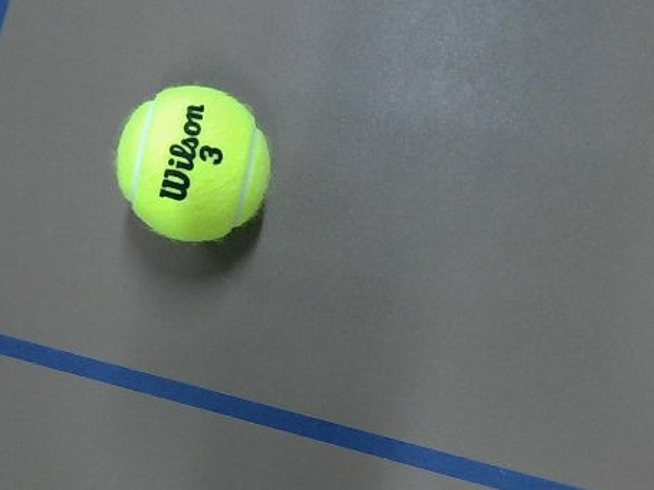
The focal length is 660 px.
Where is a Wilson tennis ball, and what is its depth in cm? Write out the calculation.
Pixel: (193, 150)
Edge pixels: (152, 100), (233, 226)
Size in the image = √((233 − 152)² + (226 − 100)²) = 150 px
Real size ≈ 6.4 cm
Depth = focal length × real size ÷ size in the image = 660 × 6.4 ÷ 150 = 28.2 cm
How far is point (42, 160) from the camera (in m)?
0.349
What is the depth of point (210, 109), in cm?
27.9
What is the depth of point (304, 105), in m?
0.334
